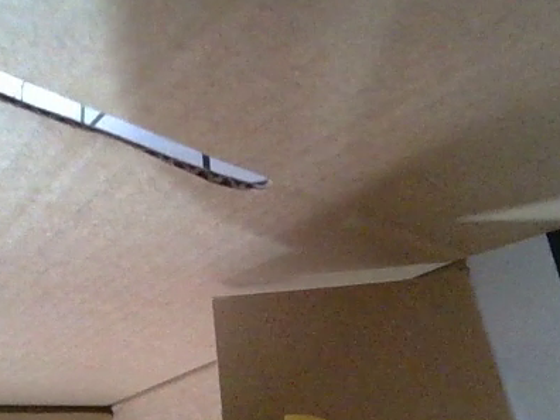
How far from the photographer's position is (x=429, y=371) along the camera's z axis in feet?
0.350

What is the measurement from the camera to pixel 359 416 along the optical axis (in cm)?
10.0

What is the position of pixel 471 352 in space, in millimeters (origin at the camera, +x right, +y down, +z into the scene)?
(37, 28, 110)

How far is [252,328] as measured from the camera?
0.351ft

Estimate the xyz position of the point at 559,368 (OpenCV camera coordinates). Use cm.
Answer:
(4.9, 2.8, 9.9)

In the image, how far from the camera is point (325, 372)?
104 millimetres

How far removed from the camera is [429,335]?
111mm

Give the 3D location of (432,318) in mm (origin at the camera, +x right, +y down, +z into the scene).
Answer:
(30, 22, 112)

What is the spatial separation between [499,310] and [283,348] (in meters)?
0.043

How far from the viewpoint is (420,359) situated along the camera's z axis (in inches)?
4.24

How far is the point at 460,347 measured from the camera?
0.110 metres

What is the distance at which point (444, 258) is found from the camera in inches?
4.47

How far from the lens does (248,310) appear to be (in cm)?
10.9
